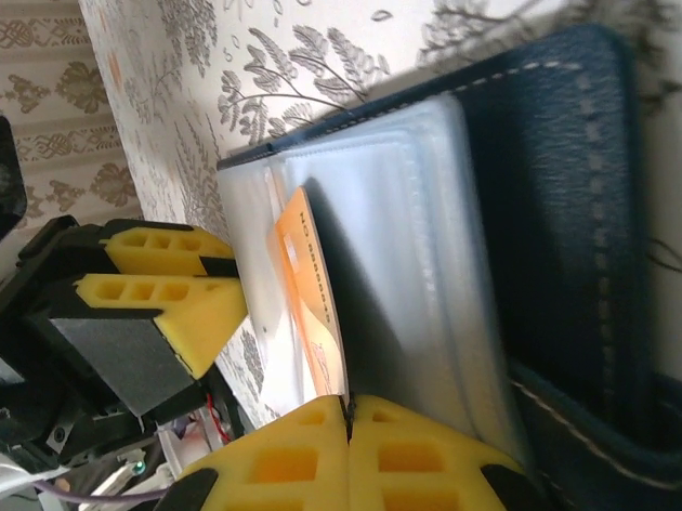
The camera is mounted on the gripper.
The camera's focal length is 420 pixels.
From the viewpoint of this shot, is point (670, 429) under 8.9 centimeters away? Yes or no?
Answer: Yes
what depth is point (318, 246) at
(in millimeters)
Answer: About 95 millimeters from the camera.
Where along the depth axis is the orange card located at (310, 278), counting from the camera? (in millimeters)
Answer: Estimated at 104 millimeters.
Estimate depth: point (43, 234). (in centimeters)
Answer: Point (43, 234) sits about 20 centimeters away.
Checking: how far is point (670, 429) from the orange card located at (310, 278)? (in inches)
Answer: roughly 3 inches
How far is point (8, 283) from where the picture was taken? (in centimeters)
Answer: About 16 centimeters from the camera.
